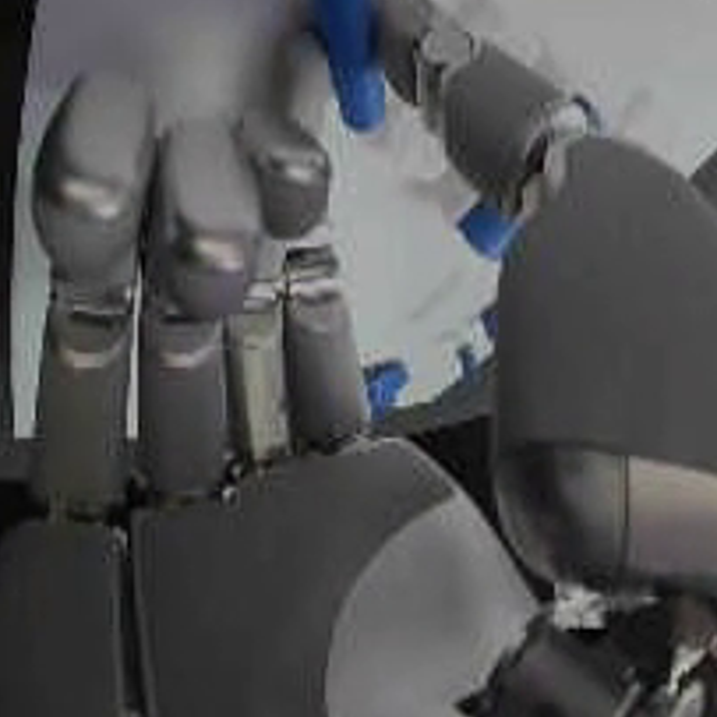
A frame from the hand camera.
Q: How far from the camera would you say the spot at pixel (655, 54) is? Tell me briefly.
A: About 0.159 metres.
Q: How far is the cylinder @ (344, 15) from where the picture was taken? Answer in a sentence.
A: That's 0.098 metres.
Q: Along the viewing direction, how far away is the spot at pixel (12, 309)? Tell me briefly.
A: Roughly 0.166 metres.
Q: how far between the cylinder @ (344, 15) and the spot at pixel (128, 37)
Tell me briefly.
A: About 0.054 metres apart.
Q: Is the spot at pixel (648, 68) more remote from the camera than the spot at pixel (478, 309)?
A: no
